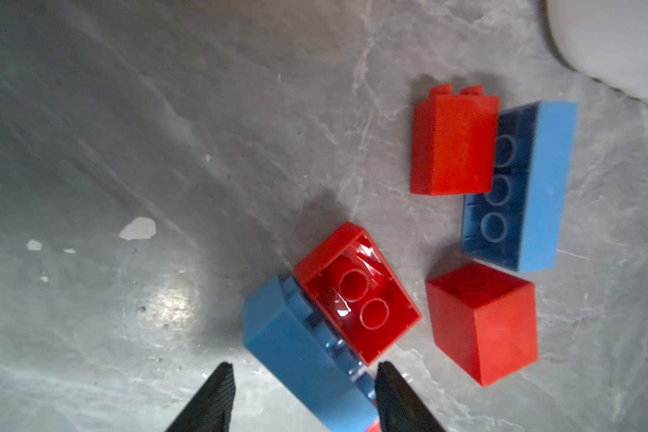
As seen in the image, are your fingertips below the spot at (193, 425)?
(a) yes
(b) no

(b) no

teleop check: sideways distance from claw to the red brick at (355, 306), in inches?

0.7 in to the right

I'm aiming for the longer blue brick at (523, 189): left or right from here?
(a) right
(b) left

(a) right

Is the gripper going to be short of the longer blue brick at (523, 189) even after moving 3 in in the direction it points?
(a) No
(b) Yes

(a) No

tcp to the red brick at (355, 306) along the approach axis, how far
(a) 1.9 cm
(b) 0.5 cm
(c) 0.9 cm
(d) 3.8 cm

(a) 1.9 cm

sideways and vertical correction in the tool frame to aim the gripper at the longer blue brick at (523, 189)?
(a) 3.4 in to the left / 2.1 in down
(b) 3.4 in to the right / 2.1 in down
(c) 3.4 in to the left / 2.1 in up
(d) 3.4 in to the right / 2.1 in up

(d) 3.4 in to the right / 2.1 in up

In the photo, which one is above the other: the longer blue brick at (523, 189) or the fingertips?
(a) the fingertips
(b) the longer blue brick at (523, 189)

(b) the longer blue brick at (523, 189)

